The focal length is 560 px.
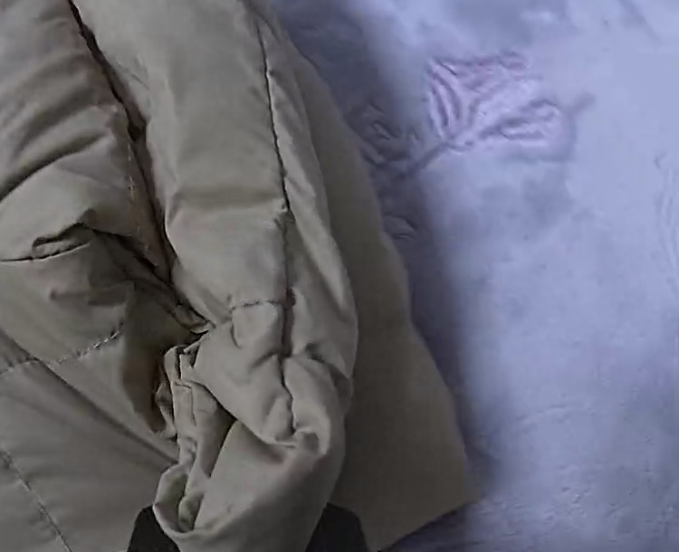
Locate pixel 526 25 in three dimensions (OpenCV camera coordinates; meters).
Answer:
(0.069, -0.089, 0.176)

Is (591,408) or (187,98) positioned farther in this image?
(591,408)

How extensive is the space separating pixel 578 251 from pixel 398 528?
0.090 m

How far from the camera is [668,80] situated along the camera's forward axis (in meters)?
0.155

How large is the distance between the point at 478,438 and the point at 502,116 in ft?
0.323

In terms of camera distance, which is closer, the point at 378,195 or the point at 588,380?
the point at 588,380

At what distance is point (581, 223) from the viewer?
15.1 cm

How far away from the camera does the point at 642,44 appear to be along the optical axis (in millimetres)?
162

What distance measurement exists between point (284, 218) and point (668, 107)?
0.136m

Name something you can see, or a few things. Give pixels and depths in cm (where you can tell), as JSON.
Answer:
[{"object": "bed", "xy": [668, 212], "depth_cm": 14.4}, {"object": "sleeve", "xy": [254, 212], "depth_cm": 10.4}, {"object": "beige puffer jacket", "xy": [10, 268]}]

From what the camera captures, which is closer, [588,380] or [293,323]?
[293,323]

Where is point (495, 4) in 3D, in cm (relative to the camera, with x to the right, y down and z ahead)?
(6.0, -10.0, 18.2)

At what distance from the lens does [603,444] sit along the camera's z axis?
0.432 ft

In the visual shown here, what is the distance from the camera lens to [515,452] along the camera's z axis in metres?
0.138

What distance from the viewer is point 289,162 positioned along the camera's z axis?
10.9 cm

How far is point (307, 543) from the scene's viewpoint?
83 mm

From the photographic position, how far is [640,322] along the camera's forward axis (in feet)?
0.455

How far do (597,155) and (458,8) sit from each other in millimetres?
75
